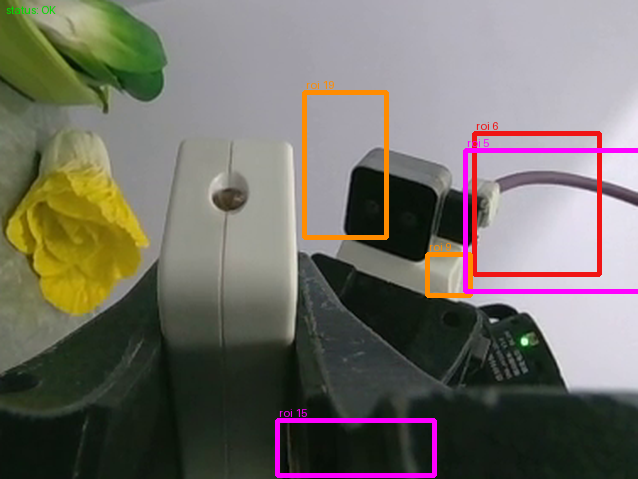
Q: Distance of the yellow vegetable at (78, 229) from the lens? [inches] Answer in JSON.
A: {"value_in": 25.3}
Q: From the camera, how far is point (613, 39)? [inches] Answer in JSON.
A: {"value_in": 39.9}
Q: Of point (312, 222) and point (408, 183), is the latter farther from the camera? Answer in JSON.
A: {"value": false}
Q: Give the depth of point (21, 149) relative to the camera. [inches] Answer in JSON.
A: {"value_in": 26.1}
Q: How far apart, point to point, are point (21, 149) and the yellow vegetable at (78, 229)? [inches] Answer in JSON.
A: {"value_in": 4.4}
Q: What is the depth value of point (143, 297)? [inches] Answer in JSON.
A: {"value_in": 4.6}
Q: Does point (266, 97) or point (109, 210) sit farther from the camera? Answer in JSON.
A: {"value": "point (266, 97)"}
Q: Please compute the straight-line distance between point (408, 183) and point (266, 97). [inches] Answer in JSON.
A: {"value_in": 27.5}
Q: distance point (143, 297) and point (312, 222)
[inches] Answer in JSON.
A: {"value_in": 32.0}
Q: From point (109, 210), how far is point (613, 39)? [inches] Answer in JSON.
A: {"value_in": 31.8}
